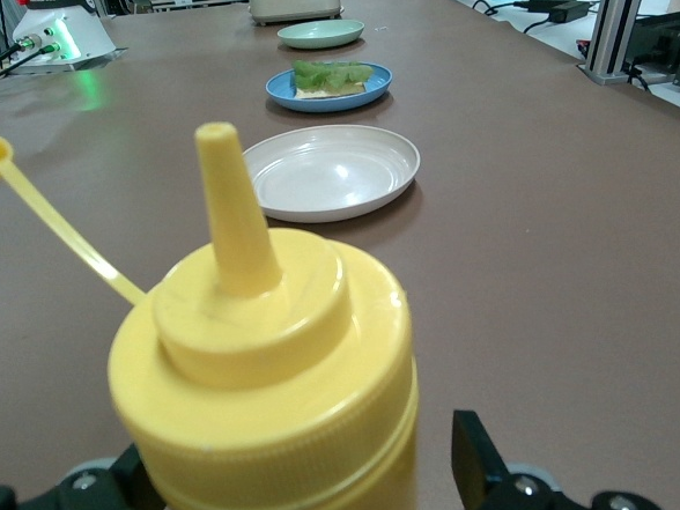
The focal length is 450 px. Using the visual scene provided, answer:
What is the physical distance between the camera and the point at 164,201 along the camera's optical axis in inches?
18.94

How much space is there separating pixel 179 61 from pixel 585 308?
3.178ft

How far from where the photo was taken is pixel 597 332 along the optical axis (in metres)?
0.284

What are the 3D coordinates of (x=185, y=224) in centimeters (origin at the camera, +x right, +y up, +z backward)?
(-15.0, 2.9, -44.0)

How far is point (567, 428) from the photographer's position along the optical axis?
0.771 ft

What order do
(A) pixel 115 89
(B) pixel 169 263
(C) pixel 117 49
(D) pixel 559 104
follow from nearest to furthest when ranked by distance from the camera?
(B) pixel 169 263 → (D) pixel 559 104 → (A) pixel 115 89 → (C) pixel 117 49

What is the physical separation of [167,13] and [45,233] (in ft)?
4.744

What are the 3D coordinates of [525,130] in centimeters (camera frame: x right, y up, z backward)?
(23.1, 15.5, -54.7)

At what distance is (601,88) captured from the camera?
2.114 ft

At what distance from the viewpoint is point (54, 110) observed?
0.780 meters

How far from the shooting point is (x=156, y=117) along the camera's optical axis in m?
0.705

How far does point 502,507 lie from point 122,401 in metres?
0.084

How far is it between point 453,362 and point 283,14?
1.230 m

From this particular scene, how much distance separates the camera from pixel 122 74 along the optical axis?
94.2cm

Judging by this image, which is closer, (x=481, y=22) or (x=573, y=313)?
(x=573, y=313)

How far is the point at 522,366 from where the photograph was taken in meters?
0.270

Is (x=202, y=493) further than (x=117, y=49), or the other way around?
(x=117, y=49)

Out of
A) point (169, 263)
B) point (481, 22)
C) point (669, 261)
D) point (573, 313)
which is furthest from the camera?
point (481, 22)

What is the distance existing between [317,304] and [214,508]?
0.048m

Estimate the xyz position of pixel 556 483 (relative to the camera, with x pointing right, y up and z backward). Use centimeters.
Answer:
(10.6, -11.2, -21.3)

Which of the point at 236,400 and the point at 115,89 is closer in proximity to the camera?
the point at 236,400

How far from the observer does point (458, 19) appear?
1.104 meters

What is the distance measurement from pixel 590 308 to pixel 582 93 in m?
0.463
